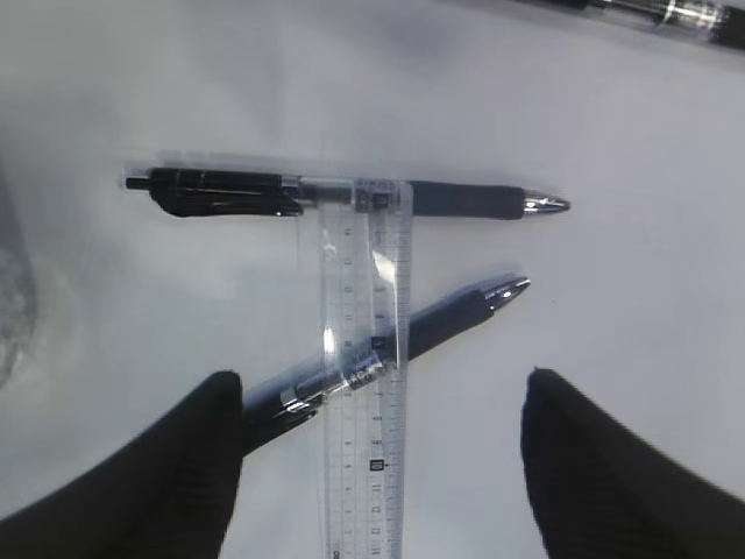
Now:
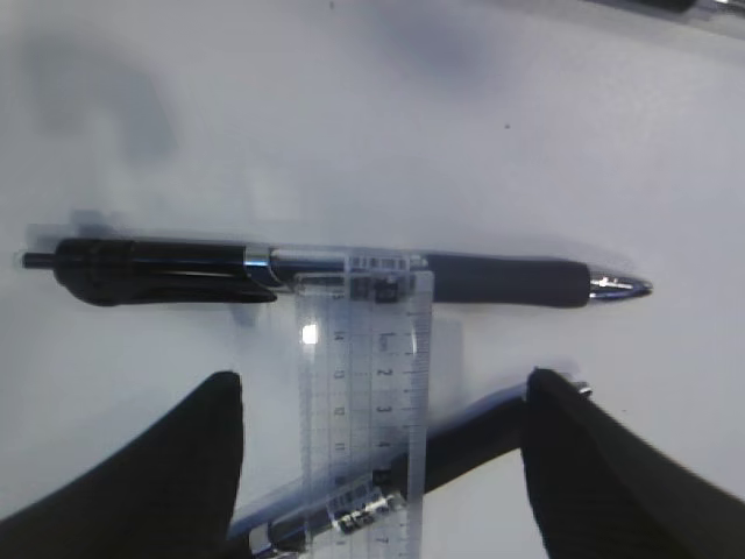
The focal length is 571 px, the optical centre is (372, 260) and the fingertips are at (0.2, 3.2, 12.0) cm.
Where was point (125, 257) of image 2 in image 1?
[198, 180]
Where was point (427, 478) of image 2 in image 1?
[410, 348]
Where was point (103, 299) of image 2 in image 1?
[181, 212]
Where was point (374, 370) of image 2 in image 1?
[372, 265]
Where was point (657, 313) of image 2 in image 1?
[575, 224]
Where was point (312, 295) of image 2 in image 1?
[328, 208]
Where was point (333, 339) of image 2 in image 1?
[343, 240]
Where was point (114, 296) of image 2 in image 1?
[190, 209]
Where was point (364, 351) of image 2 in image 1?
[366, 251]
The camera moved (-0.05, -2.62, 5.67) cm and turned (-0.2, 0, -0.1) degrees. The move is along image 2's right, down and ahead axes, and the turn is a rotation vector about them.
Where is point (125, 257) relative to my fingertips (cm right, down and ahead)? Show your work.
Same point in image 1: (198, 180)
Lens distortion: small
Without the rotation = (198, 180) rotated by (0.2, 0, 0.1) degrees = (198, 178)
Disparity in y = 178 - 257 = -79 px
Pixels from centre = 178 - 260 = -82 px
Depth = (focal length * move down - pixels from centre * move ahead) / disparity = (571 * (-2.62) - (-82) * 5.67) / (-79) = (-1496.02 - (-464.94)) / (-79) = -1031.08 / (-79) = 13.1 cm
Right of the camera = (x - centre x) * depth / focal length = (125 - 372) * 13.1 / 571 = -5.7 cm
Down from the camera = (y - centre y) * depth / focal length = (257 - 260) * 13.1 / 571 = -0.1 cm
Offset = (right, down, depth) - fingertips = (-5.7, -0.1, 13.1) - (0.2, 3.2, 12.0) = (-5.9, -3.3, 1.1) cm
Between the fingers? no
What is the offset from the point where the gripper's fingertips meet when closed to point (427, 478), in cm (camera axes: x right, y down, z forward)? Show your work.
Same point in image 1: (410, 348)
Lens distortion: small
Without the rotation = (410, 348) rotated by (0.2, 0, 0.1) degrees = (410, 346)
Disparity in y = 346 - 478 = -132 px
Pixels from centre = 346 - 260 = 86 px
Depth = (focal length * move down - pixels from centre * move ahead) / disparity = (571 * (-2.62) - 86 * 5.67) / (-132) = (-1496.02 - 487.62) / (-132) = -1983.64 / (-132) = 15.0 cm
Right of the camera = (x - centre x) * depth / focal length = (427 - 372) * 15.0 / 571 = 1.4 cm
Down from the camera = (y - centre y) * depth / focal length = (478 - 260) * 15.0 / 571 = 5.7 cm
Offset = (right, down, depth) - fingertips = (1.4, 5.7, 15.0) - (0.2, 3.2, 12.0) = (1.2, 2.5, 3.0) cm
Between the fingers? no
